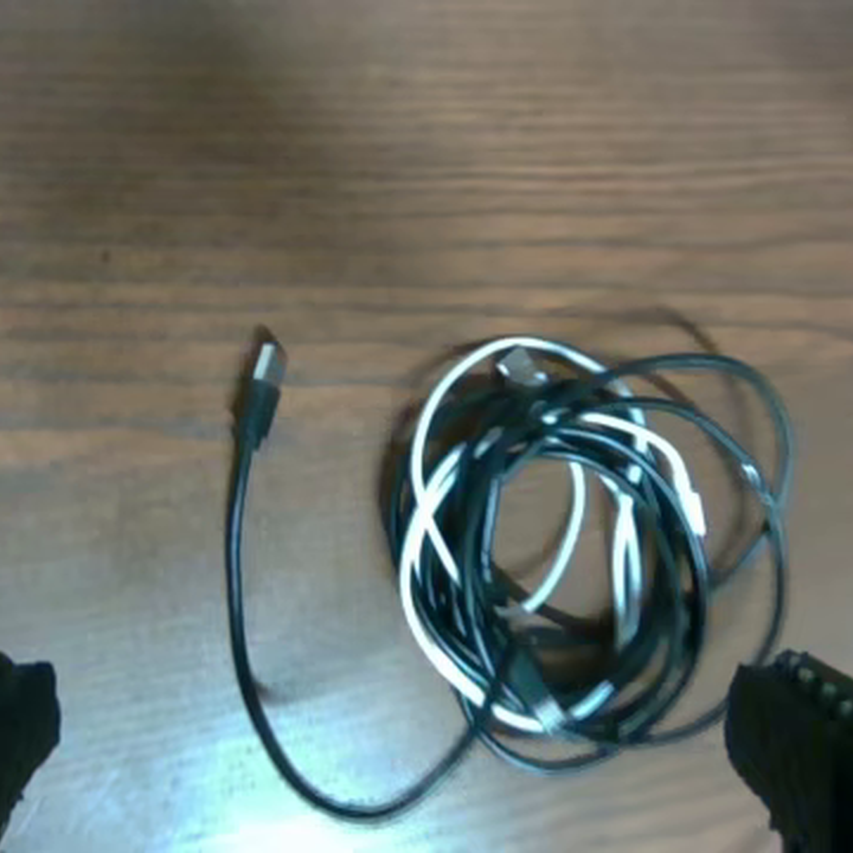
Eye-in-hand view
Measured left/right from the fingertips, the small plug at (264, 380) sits 1.7 in left.
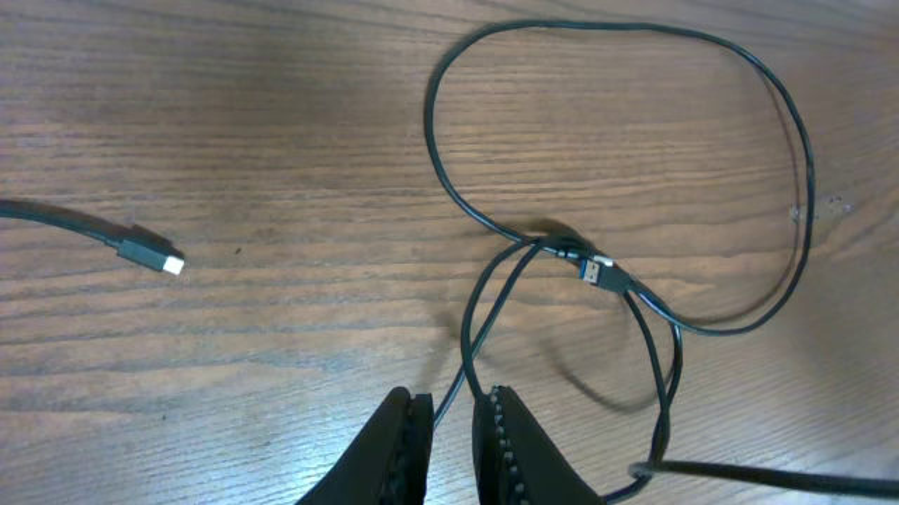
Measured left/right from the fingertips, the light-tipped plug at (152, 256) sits 5.6 in left.
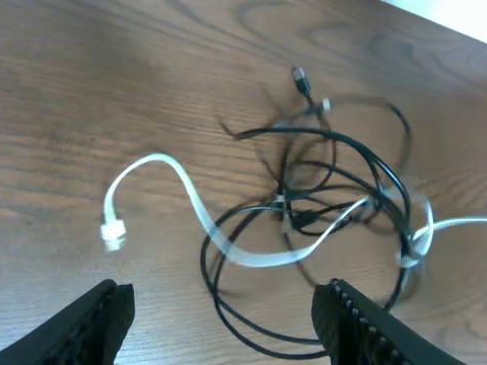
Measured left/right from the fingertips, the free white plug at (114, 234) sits 4.0 in left.
